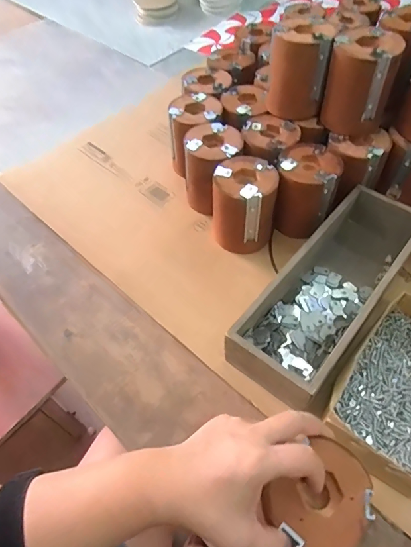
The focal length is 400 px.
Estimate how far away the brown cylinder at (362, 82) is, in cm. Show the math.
Endpoints: (375, 27), (340, 135)
Physical size ~ 14.2 cm
Size in pixels = sqrt((375 - 340)**2 + (135 - 27)**2) = 114 px
Depth = focal length * physical size / size in pixels = 400 * 14.2 / 114 = 49.8 cm
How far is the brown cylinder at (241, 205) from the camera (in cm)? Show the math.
Endpoints: (243, 155), (243, 255)
Physical size ~ 12.9 cm
Size in pixels = 255 - 155 = 100 px
Depth = focal length * physical size / size in pixels = 400 * 12.9 / 100 = 51.6 cm
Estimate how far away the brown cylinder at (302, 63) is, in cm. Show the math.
Endpoints: (308, 18), (285, 119)
Physical size ~ 13.8 cm
Size in pixels = sqrt((308 - 285)**2 + (119 - 18)**2) = 104 px
Depth = focal length * physical size / size in pixels = 400 * 13.8 / 104 = 53.1 cm
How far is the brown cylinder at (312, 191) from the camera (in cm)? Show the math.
Endpoints: (307, 143), (307, 238)
Physical size ~ 12.5 cm
Size in pixels = 238 - 143 = 95 px
Depth = focal length * physical size / size in pixels = 400 * 12.5 / 95 = 52.6 cm
